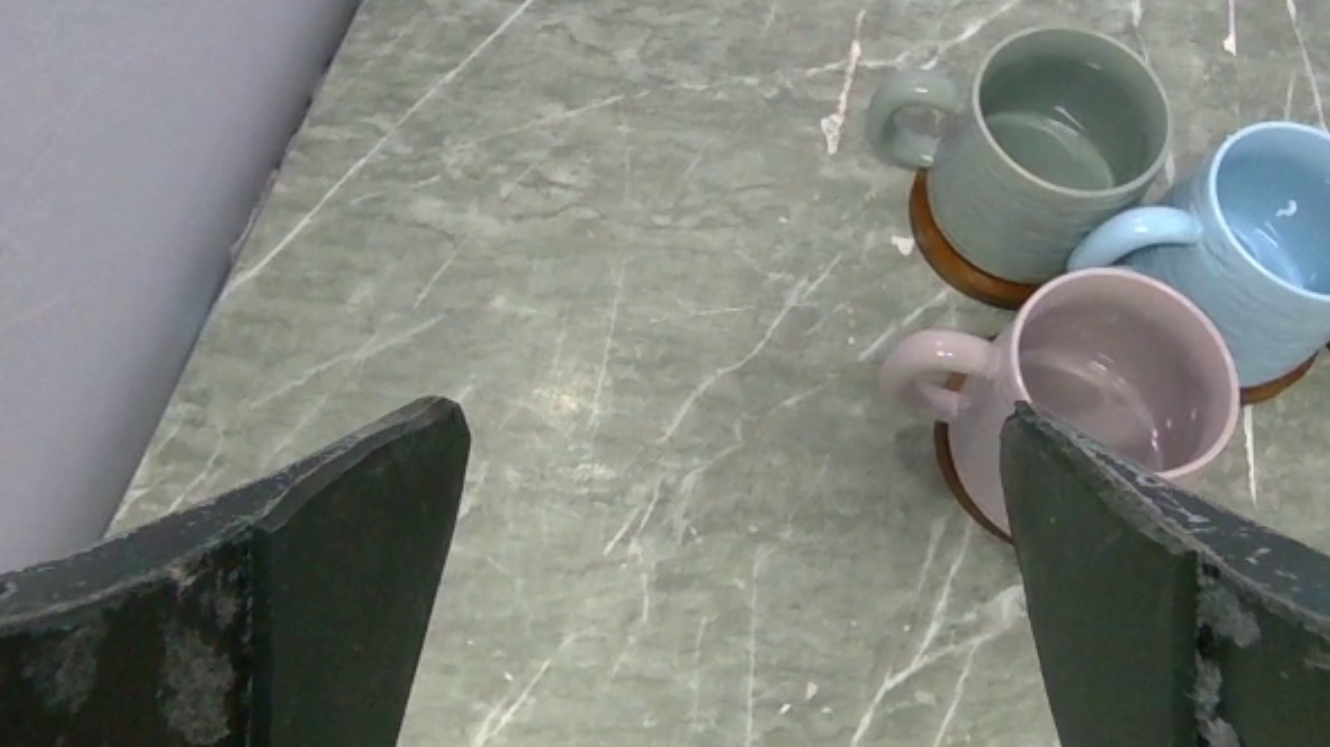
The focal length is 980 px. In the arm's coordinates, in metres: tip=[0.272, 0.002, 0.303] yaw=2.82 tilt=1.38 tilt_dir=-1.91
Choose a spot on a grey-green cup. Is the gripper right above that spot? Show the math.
Grey-green cup: pixel (1034, 138)
Spot straight below the gripper: (695, 668)
Error right in the image ~ 0.154 m
Error up in the image ~ 0.242 m
Image right, in the arm's axes = (cos(yaw), sin(yaw)) = (cos(2.82), sin(2.82)) = (-0.949, 0.316)
Image up, in the arm's axes = (-sin(yaw), cos(yaw)) = (-0.316, -0.949)
Move = error right * image right + error up * image up = 0.154 * (-0.949, 0.316) + 0.242 * (-0.316, -0.949) = (-0.223, -0.181) m
Target = tip + move = (0.272, 0.002) + (-0.223, -0.181) = (0.049, -0.179) m
Length of the move = sqrt((-0.223)**2 + (-0.181)**2) = 0.287 m
Lined up (within 0.02 m)? 0.287 >= 0.02, so no
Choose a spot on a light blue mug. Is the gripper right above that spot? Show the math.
Light blue mug: pixel (1279, 232)
Spot straight below the gripper: (695, 668)
Error right in the image ~ 0.268 m
Error up in the image ~ 0.193 m
Image right, in the arm's axes = (cos(yaw), sin(yaw)) = (cos(2.82), sin(2.82)) = (-0.949, 0.316)
Image up, in the arm's axes = (-sin(yaw), cos(yaw)) = (-0.316, -0.949)
Move = error right * image right + error up * image up = 0.268 * (-0.949, 0.316) + 0.193 * (-0.316, -0.949) = (-0.315, -0.098) m
Target = tip + move = (0.272, 0.002) + (-0.315, -0.098) = (-0.043, -0.096) m
Length of the move = sqrt((-0.315)**2 + (-0.098)**2) = 0.330 m
Lined up (within 0.02 m)? 0.330 >= 0.02, so no
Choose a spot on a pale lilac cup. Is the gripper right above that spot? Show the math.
Pale lilac cup: pixel (1106, 356)
Spot straight below the gripper: (695, 668)
Error right in the image ~ 0.175 m
Error up in the image ~ 0.127 m
Image right, in the arm's axes = (cos(yaw), sin(yaw)) = (cos(2.82), sin(2.82)) = (-0.949, 0.316)
Image up, in the arm's axes = (-sin(yaw), cos(yaw)) = (-0.316, -0.949)
Move = error right * image right + error up * image up = 0.175 * (-0.949, 0.316) + 0.127 * (-0.316, -0.949) = (-0.206, -0.065) m
Target = tip + move = (0.272, 0.002) + (-0.206, -0.065) = (0.066, -0.063) m
Length of the move = sqrt((-0.206)**2 + (-0.065)**2) = 0.216 m
Lined up (within 0.02 m)? 0.216 >= 0.02, so no
